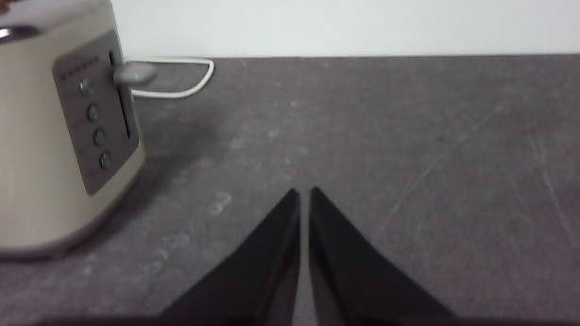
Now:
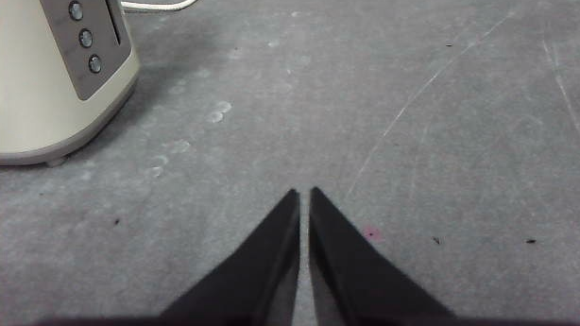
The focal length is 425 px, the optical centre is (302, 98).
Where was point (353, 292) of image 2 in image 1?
on the gripper
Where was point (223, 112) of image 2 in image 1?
[223, 205]
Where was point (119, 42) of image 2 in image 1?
[128, 137]
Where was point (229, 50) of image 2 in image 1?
[230, 140]
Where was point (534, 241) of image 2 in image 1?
out of view
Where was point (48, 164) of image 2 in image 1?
[51, 258]
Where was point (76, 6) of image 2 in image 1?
[93, 108]
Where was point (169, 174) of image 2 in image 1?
[168, 270]
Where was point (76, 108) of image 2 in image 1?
[84, 202]
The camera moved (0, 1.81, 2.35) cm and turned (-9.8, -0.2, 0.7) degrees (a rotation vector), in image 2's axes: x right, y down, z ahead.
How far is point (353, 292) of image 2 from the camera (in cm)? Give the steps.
Match in image 1: it moves with the camera, so can't triangulate
Depth by eye: about 7.1 cm
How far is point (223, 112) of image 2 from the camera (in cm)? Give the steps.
Match in image 1: (223, 205)
Lens distortion: small
With the camera's turn undone = (223, 205) rotated by (9.8, 0.2, -0.7) degrees = (228, 131)
Parallax in y = 131 - 112 = 19 px
Pixels from centre = 131 - 98 = 33 px
Depth = (focal length * move down - pixels from centre * move ahead) / parallax = (425 * 1.81 - 33 * 2.35) / 19 = (769.25 - 77.55) / 19 = 691.7 / 19 = 36.4 cm
